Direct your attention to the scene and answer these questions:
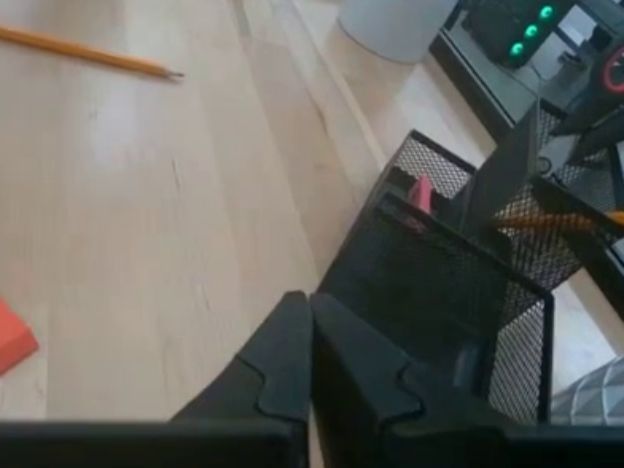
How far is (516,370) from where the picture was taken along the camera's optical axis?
26.7 centimetres

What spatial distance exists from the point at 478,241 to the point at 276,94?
7.55 inches

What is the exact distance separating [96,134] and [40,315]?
124 millimetres

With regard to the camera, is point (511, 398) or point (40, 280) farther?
point (511, 398)

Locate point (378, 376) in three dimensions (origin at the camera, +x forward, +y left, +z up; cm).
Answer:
(7.0, -0.9, -1.9)

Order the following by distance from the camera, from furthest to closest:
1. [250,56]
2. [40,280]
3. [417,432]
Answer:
[250,56], [40,280], [417,432]

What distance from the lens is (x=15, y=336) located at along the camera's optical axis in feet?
0.626

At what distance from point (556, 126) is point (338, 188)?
13.7 cm

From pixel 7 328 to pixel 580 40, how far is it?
380.5 cm

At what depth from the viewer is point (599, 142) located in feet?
1.054

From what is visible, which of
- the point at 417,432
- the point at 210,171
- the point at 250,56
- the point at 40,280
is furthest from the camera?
the point at 250,56

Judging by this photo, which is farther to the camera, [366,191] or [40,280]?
[366,191]

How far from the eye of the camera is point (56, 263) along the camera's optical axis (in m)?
0.225

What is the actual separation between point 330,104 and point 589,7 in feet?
10.625

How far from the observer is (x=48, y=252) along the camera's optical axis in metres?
0.227

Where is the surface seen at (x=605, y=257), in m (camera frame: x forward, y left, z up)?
(0.408, -0.218, -0.017)

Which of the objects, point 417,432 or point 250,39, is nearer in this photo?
point 417,432

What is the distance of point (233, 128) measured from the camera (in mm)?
347

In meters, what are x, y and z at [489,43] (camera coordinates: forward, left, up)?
(3.327, -1.091, 1.181)

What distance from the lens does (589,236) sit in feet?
0.862

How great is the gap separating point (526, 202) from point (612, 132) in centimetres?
9.6

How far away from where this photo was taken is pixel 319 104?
1.360 feet

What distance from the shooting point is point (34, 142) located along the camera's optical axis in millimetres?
264
